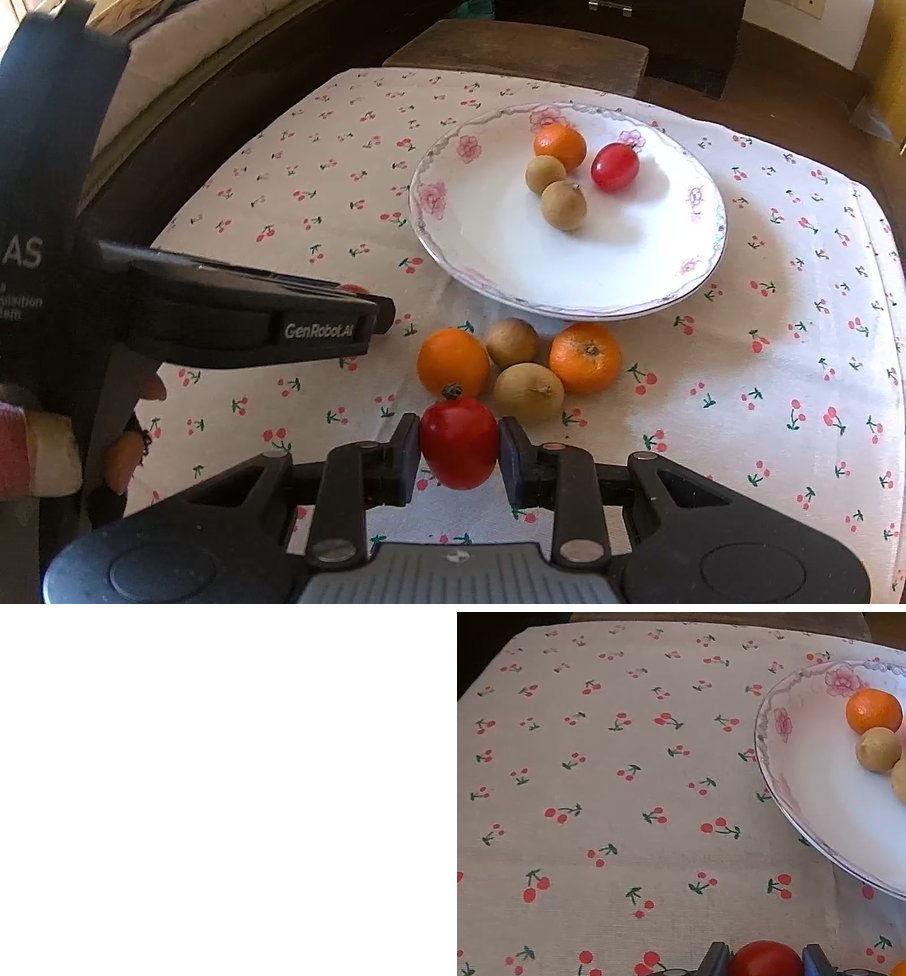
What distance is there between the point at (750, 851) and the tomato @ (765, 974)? ~7.7 cm
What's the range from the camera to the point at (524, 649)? ~32.4 cm
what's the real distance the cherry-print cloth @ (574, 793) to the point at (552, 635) ~18.9 cm
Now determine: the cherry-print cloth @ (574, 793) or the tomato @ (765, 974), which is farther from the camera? The cherry-print cloth
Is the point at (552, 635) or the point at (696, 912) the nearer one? The point at (696, 912)
